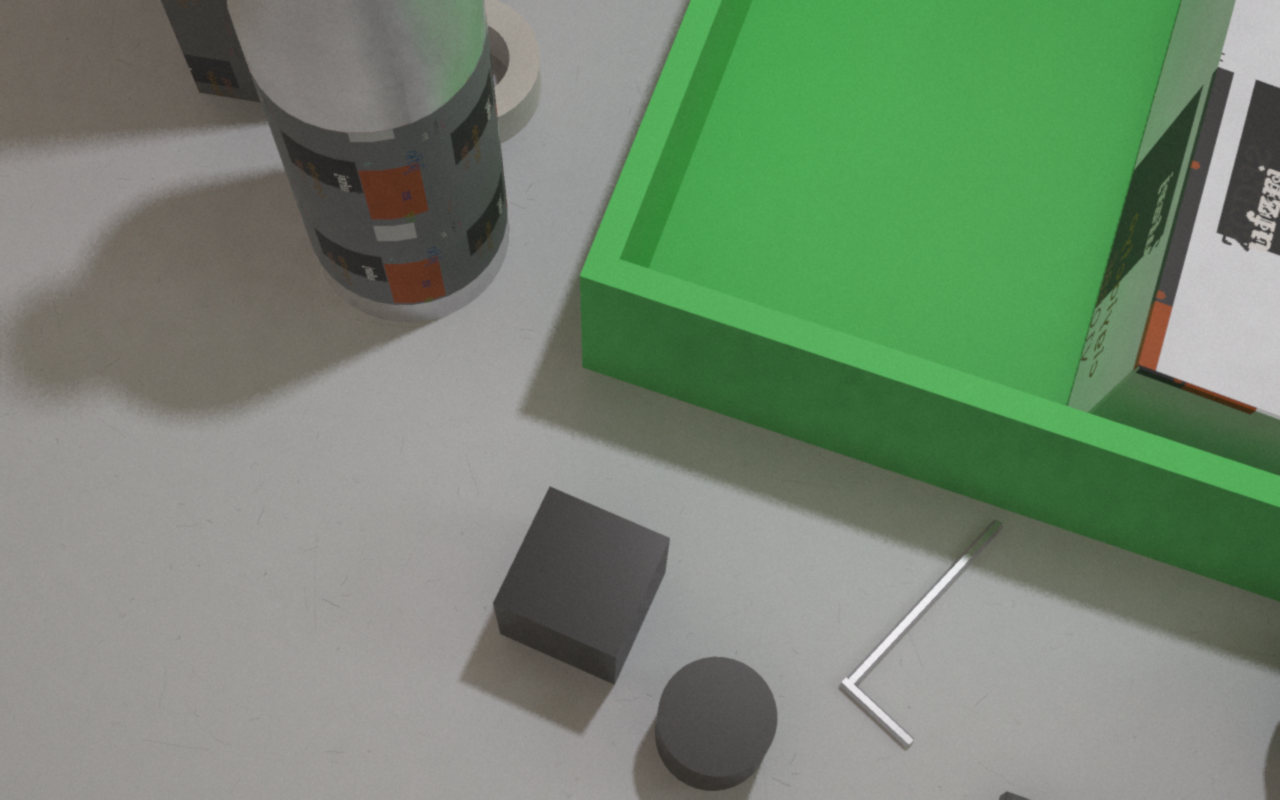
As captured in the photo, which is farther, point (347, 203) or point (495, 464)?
point (495, 464)

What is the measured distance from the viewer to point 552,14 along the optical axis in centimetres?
64.7

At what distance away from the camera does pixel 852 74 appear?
2.091ft

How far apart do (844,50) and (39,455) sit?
321 millimetres

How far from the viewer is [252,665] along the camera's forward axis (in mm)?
557

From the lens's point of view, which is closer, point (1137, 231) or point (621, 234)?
point (621, 234)

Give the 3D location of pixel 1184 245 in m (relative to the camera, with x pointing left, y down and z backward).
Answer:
(-0.166, -0.047, -0.527)

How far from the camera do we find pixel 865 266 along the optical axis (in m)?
0.609

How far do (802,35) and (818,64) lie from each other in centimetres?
1.4

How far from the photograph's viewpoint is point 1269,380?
1.689 ft

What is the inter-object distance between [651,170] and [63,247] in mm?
219

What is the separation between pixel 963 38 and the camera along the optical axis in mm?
644

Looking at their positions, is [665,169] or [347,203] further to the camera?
[665,169]

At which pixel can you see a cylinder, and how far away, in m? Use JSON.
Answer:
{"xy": [715, 723], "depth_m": 0.524}

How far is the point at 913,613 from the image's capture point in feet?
1.852

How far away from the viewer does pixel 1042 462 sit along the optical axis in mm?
535

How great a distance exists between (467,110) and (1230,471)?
0.247 m

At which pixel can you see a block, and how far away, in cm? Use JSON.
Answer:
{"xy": [581, 584], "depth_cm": 52.7}

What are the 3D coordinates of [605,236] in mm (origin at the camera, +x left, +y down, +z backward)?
(11, -50, -532)
